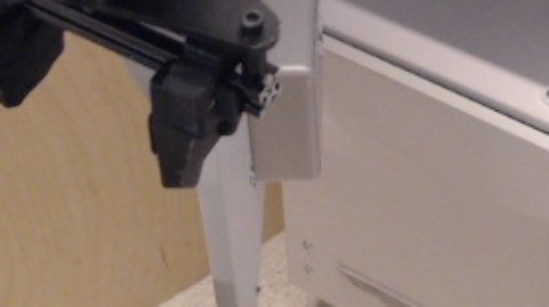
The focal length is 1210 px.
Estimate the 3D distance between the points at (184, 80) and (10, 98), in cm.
7.6
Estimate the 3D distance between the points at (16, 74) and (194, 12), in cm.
8.1
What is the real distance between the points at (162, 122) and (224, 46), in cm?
3.4
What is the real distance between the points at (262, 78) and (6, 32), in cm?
7.7
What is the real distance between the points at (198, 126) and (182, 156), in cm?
1.8
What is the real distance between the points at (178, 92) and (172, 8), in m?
0.02
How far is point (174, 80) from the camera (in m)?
0.29
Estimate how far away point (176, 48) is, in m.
0.30
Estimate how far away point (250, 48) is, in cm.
27.6
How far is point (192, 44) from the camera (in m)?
0.29
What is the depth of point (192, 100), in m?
0.29
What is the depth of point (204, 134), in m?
0.30
